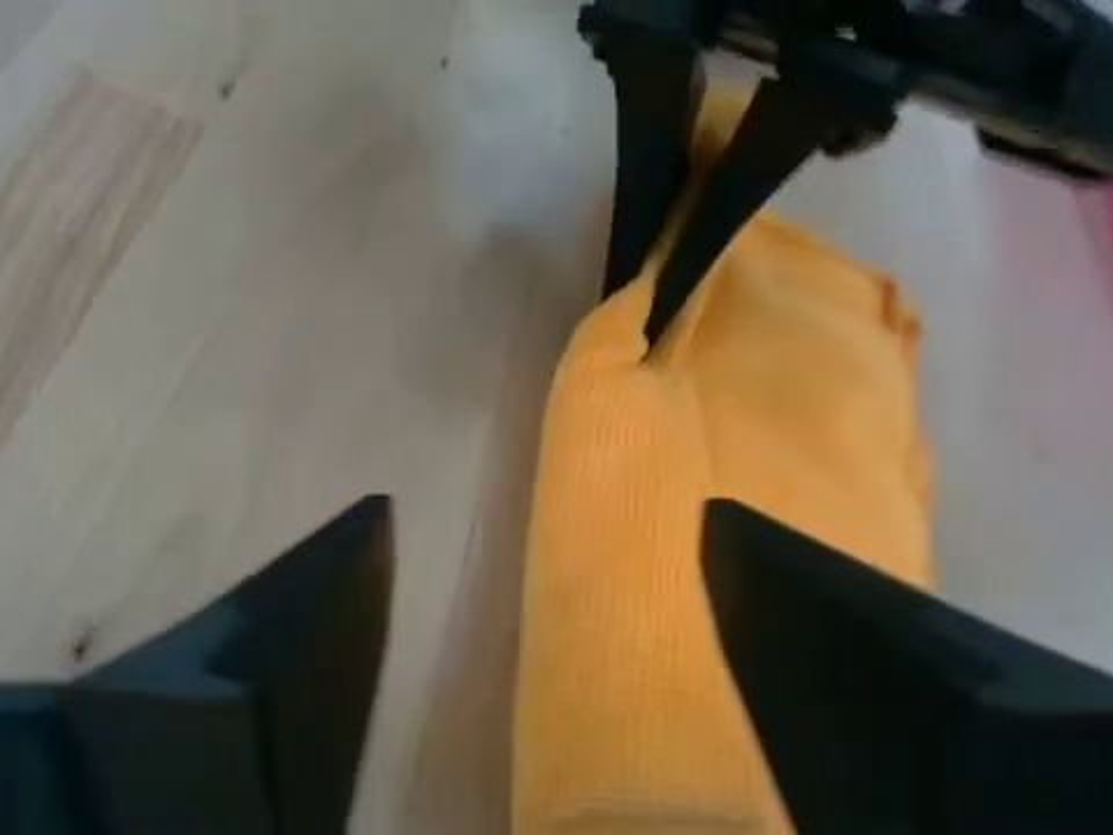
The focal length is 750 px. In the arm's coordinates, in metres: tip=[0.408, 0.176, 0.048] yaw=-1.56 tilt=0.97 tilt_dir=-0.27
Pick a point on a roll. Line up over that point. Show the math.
Roll: at (624, 606)
Going straight down, the gripper lands at: (407, 642)
Gap right in the picture: about 0.040 m
Gap up in the picture: about 0.007 m
Picture right, in the arm's axes = (cos(yaw), sin(yaw)) = (cos(-1.56), sin(-1.56)) = (0.011, -1.000)
Picture up, in the arm's axes = (-sin(yaw), cos(yaw)) = (1.000, 0.011)
Move = gap right * picture right + gap up * picture up = 0.040 * (0.011, -1.000) + 0.007 * (1.000, 0.011) = (0.007, -0.040) m
Target = tip + move = (0.408, 0.176) + (0.007, -0.040) = (0.415, 0.136) m
Distance to move = sqrt(0.007^2 + (-0.040)^2) = 0.041 m
Lined up to begin with (within 0.02 m)? 0.041 >= 0.02, so no
